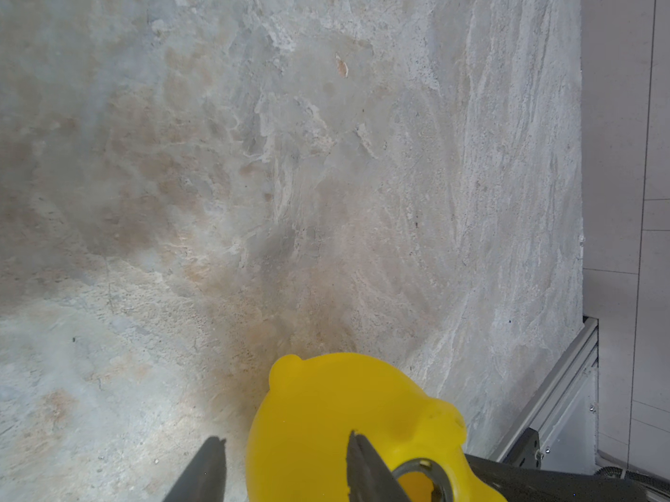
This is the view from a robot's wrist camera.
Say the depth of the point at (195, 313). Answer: 0.15 metres
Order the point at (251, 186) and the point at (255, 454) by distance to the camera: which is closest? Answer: the point at (255, 454)
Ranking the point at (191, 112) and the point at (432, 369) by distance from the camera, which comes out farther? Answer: the point at (432, 369)
